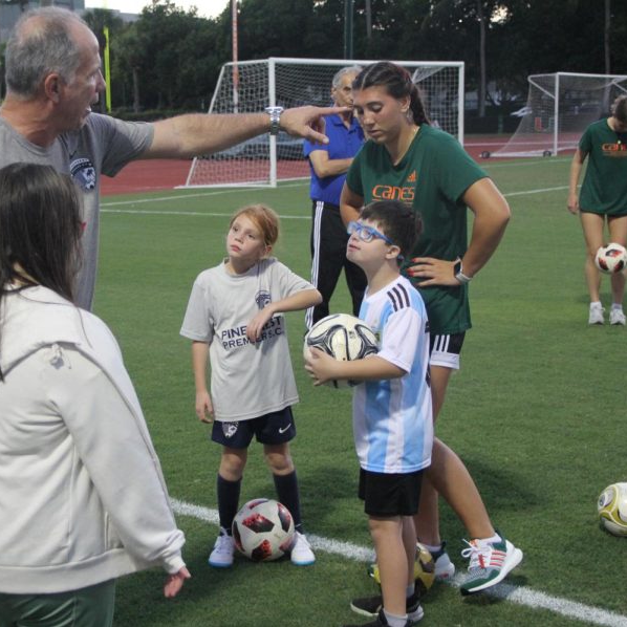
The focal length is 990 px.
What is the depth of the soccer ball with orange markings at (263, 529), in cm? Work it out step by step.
Opposite edges: (232, 531), (295, 531)
Physical size ≈ 29.0 cm
Apparent size = 295 − 232 = 63 px
Distance from the camera = focal length × physical size / apparent size = 990 × 29.0 / 63 = 455.7 cm
